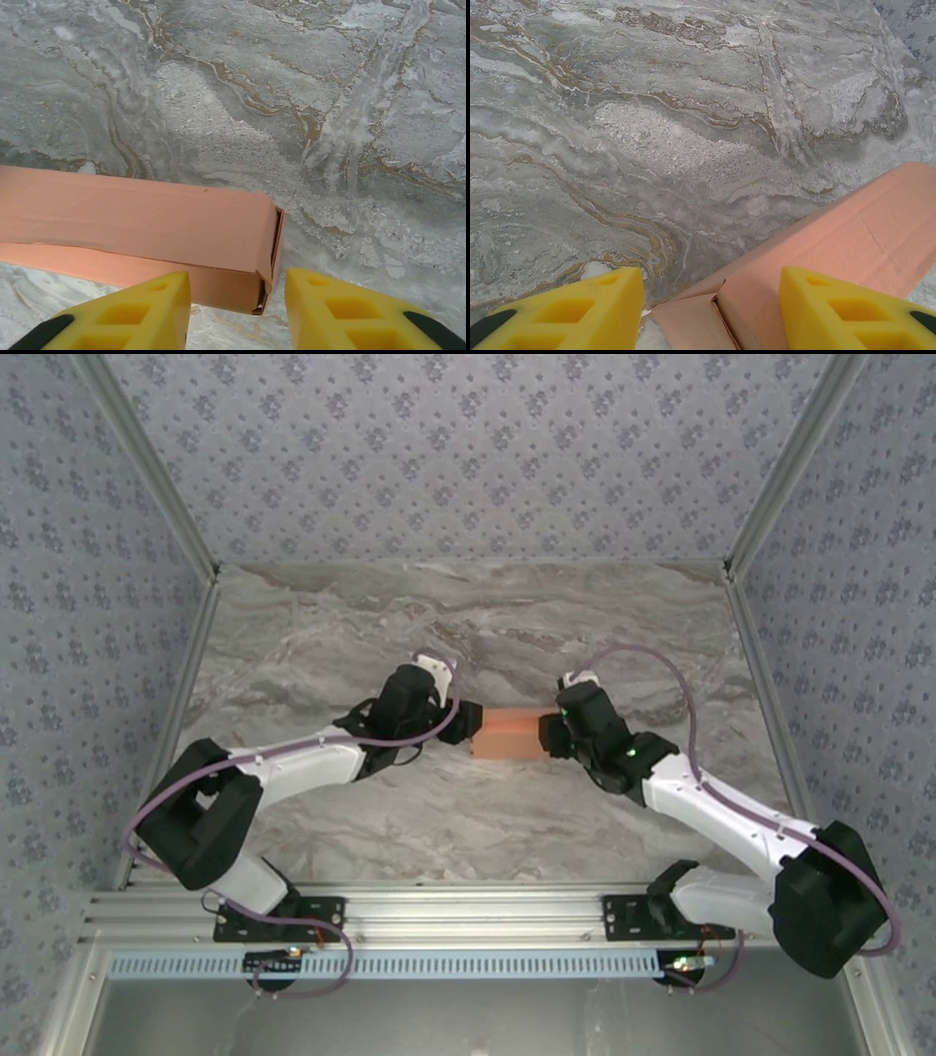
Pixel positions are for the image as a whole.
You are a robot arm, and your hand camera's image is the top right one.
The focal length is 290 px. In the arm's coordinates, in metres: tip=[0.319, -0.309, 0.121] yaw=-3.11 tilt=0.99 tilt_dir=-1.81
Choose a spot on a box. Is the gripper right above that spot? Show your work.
Box: pixel (848, 233)
Going straight down, the gripper lands at: (692, 289)
Offset right in the image ~ 0.065 m
Offset up in the image ~ 0.023 m
Image right, in the arm's axes = (cos(yaw), sin(yaw)) = (cos(-3.11), sin(-3.11)) = (-1.000, -0.032)
Image up, in the arm's axes = (-sin(yaw), cos(yaw)) = (0.032, -1.000)
Move = offset right * image right + offset up * image up = 0.065 * (-1.000, -0.032) + 0.023 * (0.032, -1.000) = (-0.064, -0.025) m
Target = tip + move = (0.319, -0.309) + (-0.064, -0.025) = (0.255, -0.334) m
Length of the move = sqrt((-0.064)**2 + (-0.025)**2) = 0.069 m
Lined up (within 0.02 m)? 0.069 >= 0.02, so no
